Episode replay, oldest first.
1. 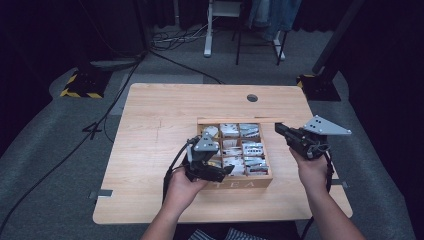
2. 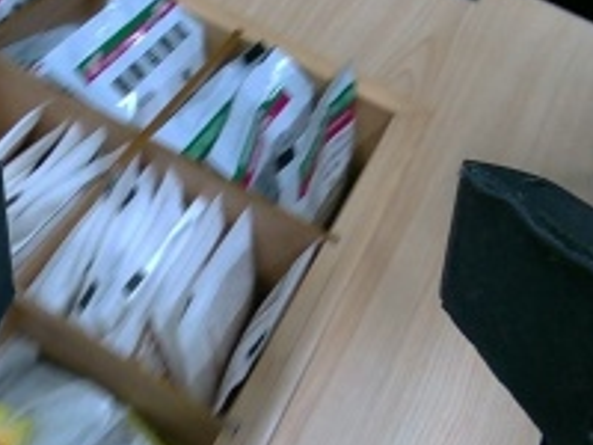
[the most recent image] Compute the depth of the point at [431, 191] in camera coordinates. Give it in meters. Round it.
Roughly 0.34 m.
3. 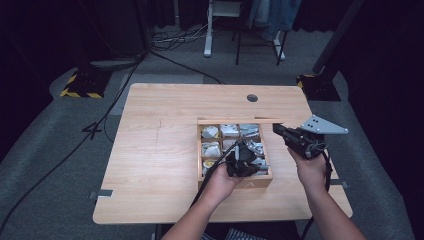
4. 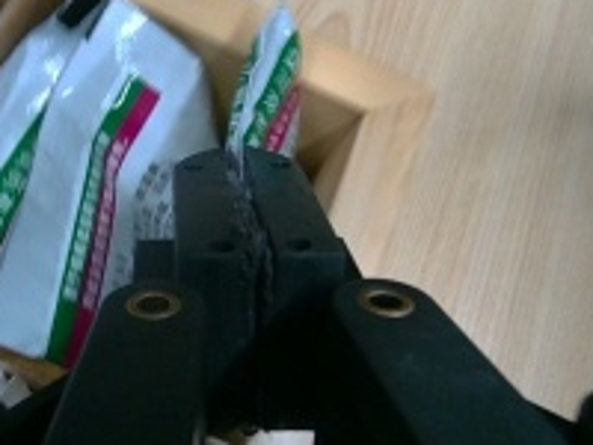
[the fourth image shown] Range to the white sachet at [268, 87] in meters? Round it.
I'd say 0.12 m.
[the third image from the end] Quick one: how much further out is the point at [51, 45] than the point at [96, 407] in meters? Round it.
It's 0.08 m farther away.
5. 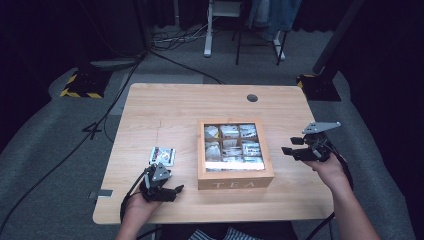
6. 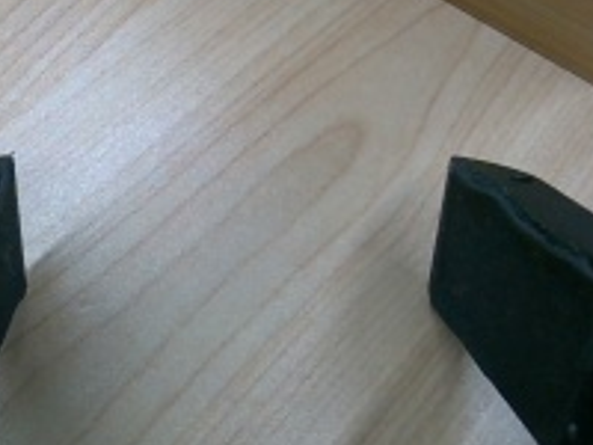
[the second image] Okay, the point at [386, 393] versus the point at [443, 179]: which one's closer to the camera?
The point at [386, 393] is in front.
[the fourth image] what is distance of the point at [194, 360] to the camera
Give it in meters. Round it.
Close to 0.07 m.
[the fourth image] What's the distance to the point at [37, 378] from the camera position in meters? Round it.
It's roughly 0.09 m from the lens.
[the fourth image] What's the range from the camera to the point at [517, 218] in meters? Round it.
Maybe 0.23 m.
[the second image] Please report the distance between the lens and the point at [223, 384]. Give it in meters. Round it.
Roughly 0.20 m.
